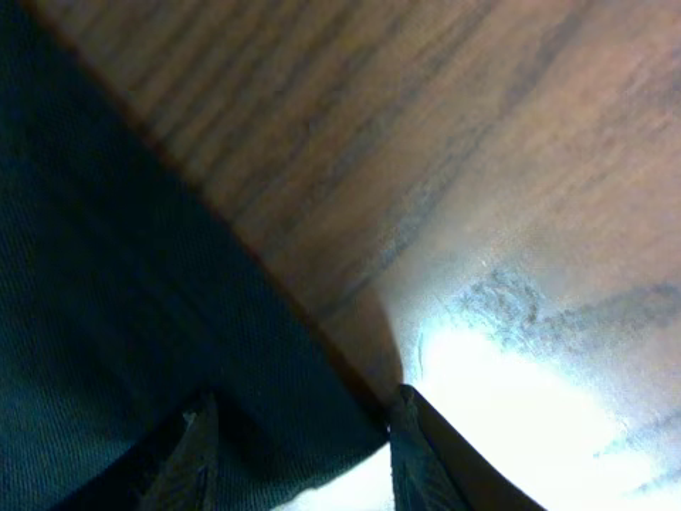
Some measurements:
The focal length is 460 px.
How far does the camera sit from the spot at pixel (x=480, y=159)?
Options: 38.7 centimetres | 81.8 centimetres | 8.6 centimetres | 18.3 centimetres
8.6 centimetres
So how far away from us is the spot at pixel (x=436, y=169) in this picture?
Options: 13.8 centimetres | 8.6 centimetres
8.6 centimetres
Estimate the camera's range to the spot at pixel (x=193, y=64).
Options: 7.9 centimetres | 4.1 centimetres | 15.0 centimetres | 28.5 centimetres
7.9 centimetres
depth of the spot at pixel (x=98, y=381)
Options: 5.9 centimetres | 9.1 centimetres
9.1 centimetres
